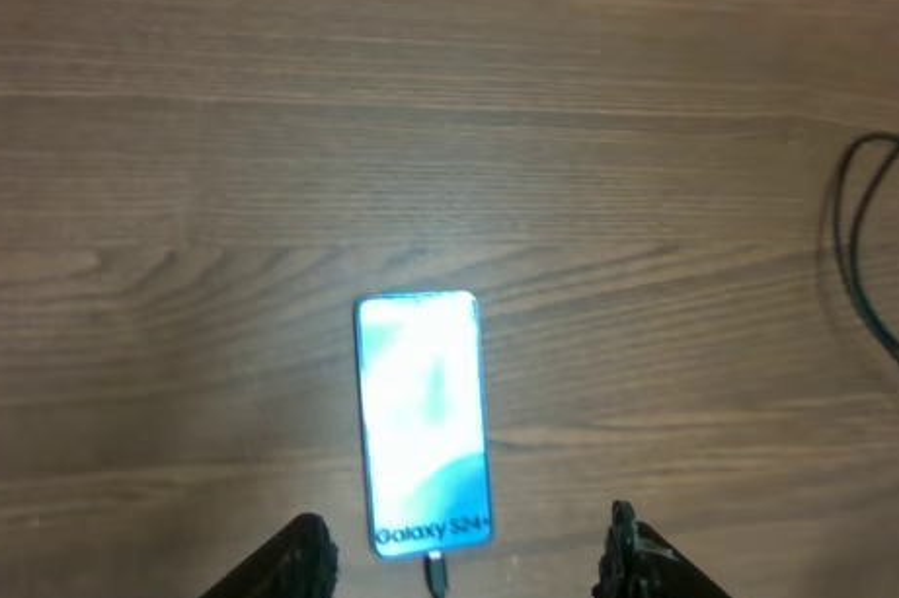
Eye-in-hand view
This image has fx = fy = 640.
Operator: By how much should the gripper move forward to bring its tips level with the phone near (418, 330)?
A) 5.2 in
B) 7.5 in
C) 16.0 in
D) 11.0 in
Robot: D) 11.0 in
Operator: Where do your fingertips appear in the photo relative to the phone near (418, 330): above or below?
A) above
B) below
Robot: B) below
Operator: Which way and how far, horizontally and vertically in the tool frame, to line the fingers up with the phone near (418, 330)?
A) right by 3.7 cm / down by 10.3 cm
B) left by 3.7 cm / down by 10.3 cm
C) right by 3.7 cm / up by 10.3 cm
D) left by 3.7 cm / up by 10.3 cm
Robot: B) left by 3.7 cm / down by 10.3 cm
